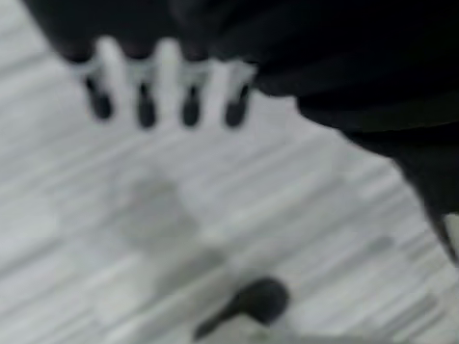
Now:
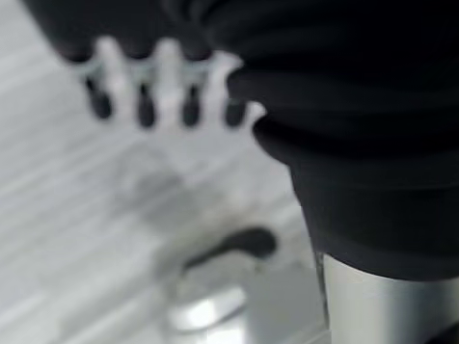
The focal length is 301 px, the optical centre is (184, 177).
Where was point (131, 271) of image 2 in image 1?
[220, 239]
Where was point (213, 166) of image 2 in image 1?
[295, 142]
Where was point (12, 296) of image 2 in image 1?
[109, 257]
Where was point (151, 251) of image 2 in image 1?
[238, 220]
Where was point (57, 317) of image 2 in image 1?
[151, 278]
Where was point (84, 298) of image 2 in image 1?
[176, 262]
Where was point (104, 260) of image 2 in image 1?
[194, 227]
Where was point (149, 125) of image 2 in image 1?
on the gripper
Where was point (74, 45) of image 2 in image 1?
on the gripper
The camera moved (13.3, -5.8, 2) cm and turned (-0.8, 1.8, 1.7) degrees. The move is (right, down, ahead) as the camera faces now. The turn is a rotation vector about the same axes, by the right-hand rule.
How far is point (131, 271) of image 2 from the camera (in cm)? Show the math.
Match in image 1: (220, 239)
Lens distortion: small
Corrected for the turn = (220, 239) rotated by (0.8, -1.8, -1.7) degrees = (212, 233)
Shift in x = 212 − 131 = 81 px
Pixels from centre = 212 − 184 = 28 px
Depth = (focal length × move right − pixels from centre × move ahead) / shift = (301 × 13.3 − 28 × 2) / 81 = (4003.3 − 56) / 81 = 3947.3 / 81 = 48.7 cm
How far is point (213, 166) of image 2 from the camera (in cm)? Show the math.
Match in image 1: (295, 142)
Lens distortion: small
Corrected for the turn = (295, 142) rotated by (0.8, -1.8, -1.7) degrees = (283, 135)
Shift in x = 283 − 213 = 70 px
Pixels from centre = 283 − 184 = 99 px
Depth = (focal length × move right − pixels from centre × move ahead) / shift = (301 × 13.3 − 99 × 2) / 70 = (4003.3 − 198) / 70 = 3805.3 / 70 = 54.4 cm
